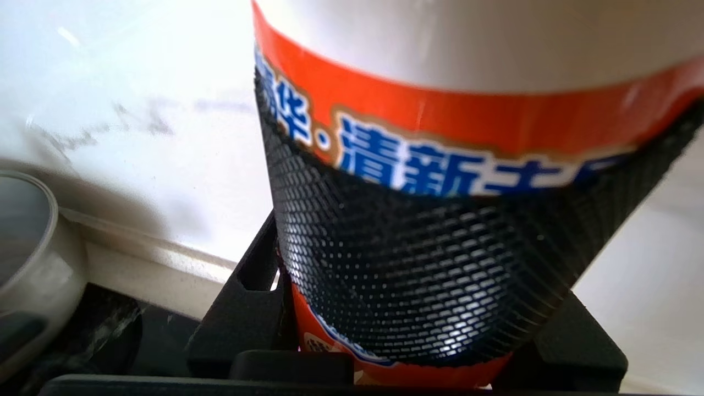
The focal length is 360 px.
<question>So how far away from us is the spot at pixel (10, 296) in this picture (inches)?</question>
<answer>12.6 inches.</answer>
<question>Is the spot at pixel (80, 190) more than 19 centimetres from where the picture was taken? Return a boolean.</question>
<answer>True</answer>
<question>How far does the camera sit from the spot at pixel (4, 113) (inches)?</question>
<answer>14.2 inches.</answer>
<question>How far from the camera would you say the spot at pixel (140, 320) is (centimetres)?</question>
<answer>42.4 centimetres.</answer>
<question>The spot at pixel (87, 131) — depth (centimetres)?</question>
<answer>34.6 centimetres.</answer>
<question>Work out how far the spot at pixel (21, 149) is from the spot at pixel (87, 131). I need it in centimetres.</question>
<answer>11.8 centimetres.</answer>
